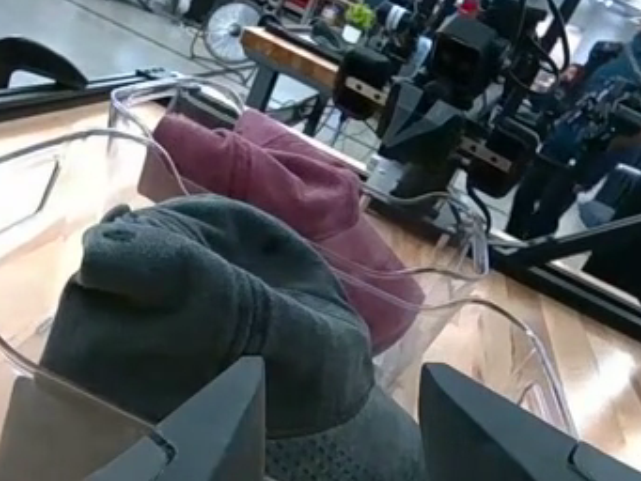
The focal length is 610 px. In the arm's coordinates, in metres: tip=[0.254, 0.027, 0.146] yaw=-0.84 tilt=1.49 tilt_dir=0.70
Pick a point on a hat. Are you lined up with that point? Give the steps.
Hat: pixel (254, 166)
Going straight down, the gripper lands: below the picture
Gap right in the picture ≈ -0.027 m
Gap up in the picture ≈ 0.302 m
Picture right, in the arm's axes = (cos(yaw), sin(yaw)) = (cos(-0.84), sin(-0.84)) = (0.667, -0.745)
Picture up, in the arm's axes = (-sin(yaw), cos(yaw)) = (0.745, 0.667)
Move = gap right · picture right + gap up · picture up = -0.027 · (0.667, -0.745) + 0.302 · (0.745, 0.667) = (0.207, 0.222) m
New position = tip + move = (0.254, 0.027) + (0.207, 0.222) = (0.461, 0.249) m
Distance to move = √(0.207² + 0.222²) = 0.304 m
Lined up (within 0.02 m)? 0.304 ≥ 0.02, so no
